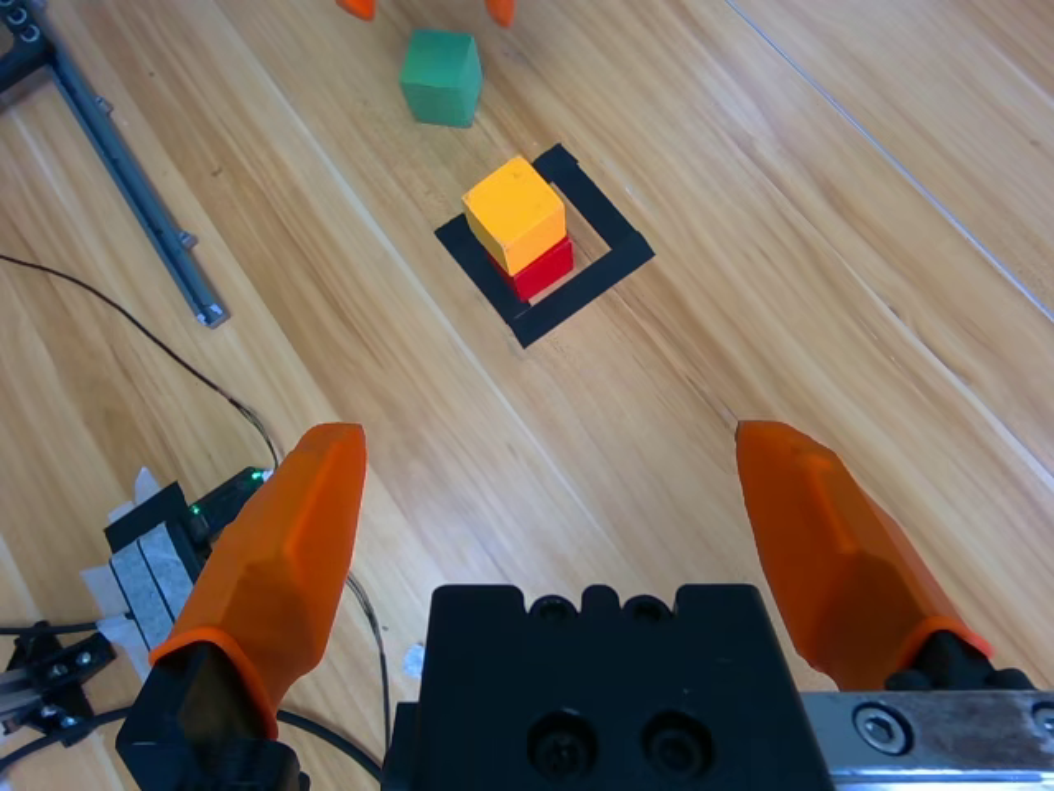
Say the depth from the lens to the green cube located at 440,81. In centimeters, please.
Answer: Close to 40.0 centimeters.
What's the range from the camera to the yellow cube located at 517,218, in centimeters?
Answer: I'd estimate 33.4 centimeters.
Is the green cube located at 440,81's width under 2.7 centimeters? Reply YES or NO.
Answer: NO
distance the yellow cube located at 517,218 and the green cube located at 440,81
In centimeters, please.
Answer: Approximately 13.4 centimeters.
